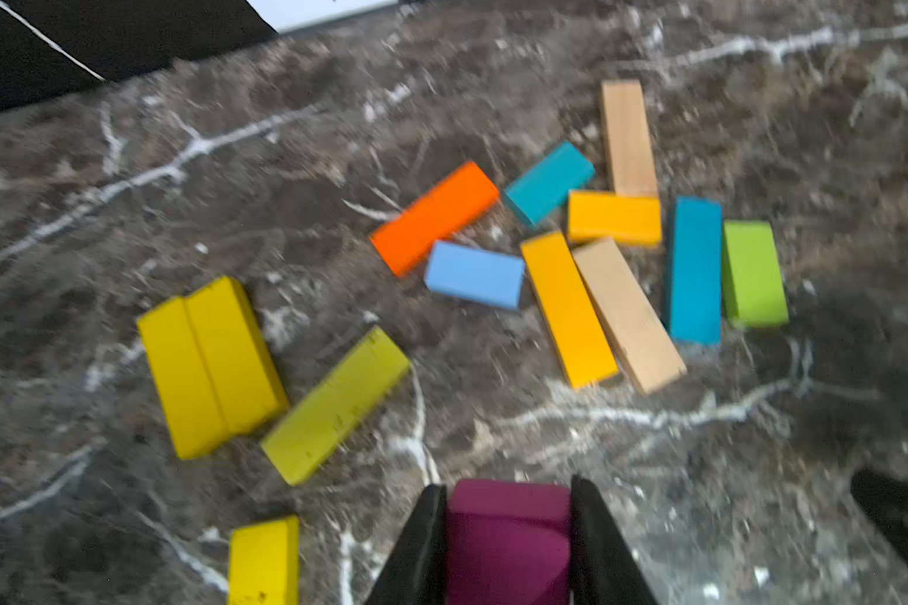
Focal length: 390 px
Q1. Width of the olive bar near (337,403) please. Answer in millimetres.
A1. roughly 34 millimetres

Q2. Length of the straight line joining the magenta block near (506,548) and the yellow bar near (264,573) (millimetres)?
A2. roughly 196 millimetres

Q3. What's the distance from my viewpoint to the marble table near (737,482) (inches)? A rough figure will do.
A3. roughly 9 inches

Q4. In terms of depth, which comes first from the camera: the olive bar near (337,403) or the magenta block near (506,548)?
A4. the magenta block

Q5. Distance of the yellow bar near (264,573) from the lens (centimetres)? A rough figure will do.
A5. roughly 20 centimetres

